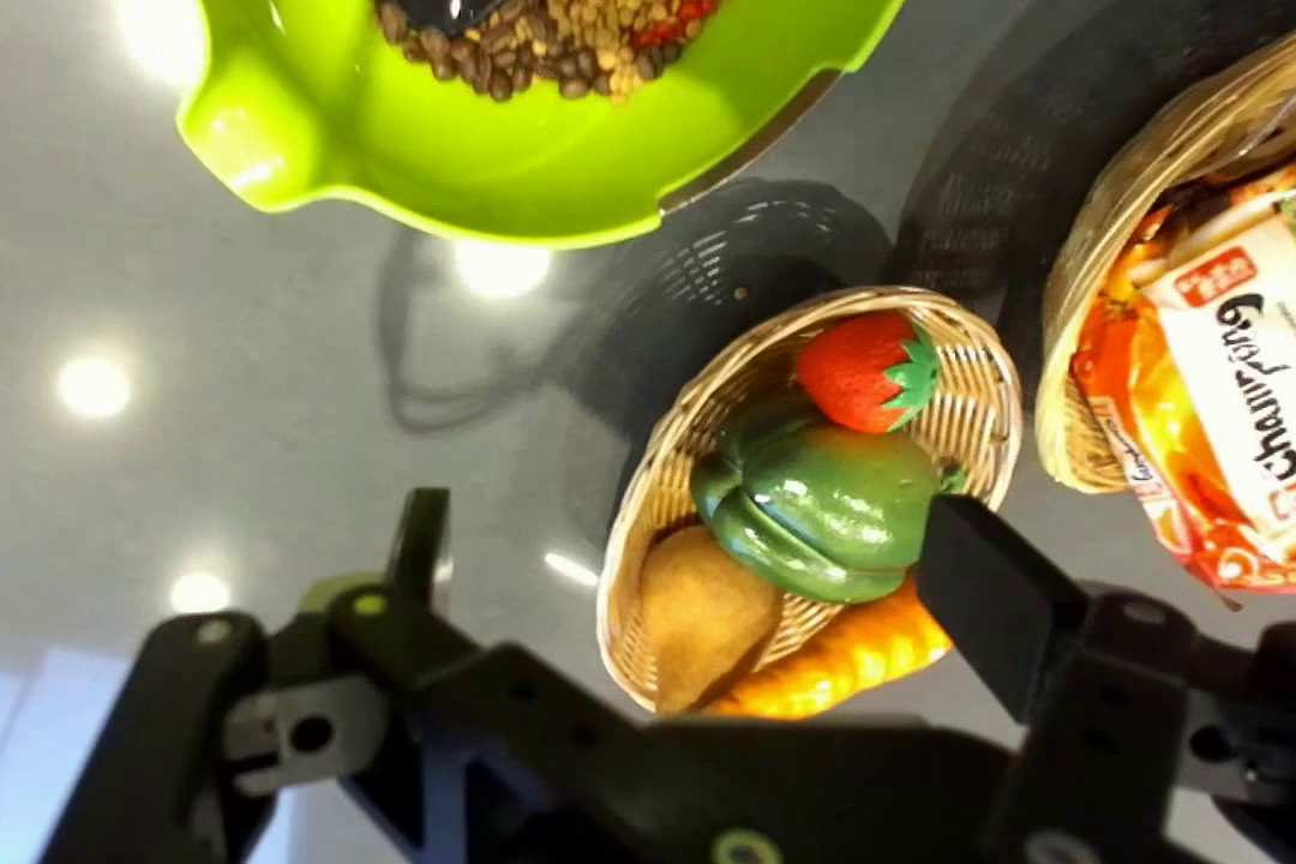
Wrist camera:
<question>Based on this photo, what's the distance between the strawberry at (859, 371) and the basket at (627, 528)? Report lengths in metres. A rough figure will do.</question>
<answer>~0.11 metres</answer>
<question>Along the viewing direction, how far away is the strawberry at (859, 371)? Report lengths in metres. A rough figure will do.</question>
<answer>~0.32 metres</answer>
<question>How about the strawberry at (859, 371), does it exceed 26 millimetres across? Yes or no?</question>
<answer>yes</answer>
